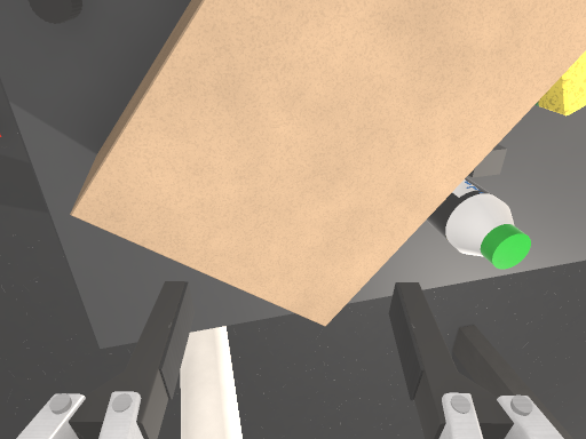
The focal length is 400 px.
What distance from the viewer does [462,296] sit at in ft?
5.208

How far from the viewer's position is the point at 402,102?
218mm

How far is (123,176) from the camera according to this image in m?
0.200

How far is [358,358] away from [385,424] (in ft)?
1.857

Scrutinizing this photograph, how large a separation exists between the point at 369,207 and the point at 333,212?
23 mm

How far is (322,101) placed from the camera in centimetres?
20.6

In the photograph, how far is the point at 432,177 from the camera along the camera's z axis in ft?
0.816

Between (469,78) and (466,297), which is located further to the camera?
(466,297)

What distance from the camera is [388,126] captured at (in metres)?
0.223

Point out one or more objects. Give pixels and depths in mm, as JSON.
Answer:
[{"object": "bottle", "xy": [481, 225], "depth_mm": 283}, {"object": "block", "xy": [490, 162], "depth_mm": 341}, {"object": "box", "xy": [318, 133], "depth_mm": 215}, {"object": "cap", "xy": [56, 9], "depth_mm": 207}]

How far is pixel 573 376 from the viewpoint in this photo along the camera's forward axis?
2.174m

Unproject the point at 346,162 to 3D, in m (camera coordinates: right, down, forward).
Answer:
(0.031, -0.033, 0.228)

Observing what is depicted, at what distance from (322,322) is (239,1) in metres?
0.212

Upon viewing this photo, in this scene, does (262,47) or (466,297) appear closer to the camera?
(262,47)

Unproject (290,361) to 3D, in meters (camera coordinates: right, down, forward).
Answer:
(-0.011, 0.549, 1.527)

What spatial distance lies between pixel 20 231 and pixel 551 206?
1.138 metres

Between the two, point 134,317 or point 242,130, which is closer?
point 242,130

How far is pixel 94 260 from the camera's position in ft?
1.033
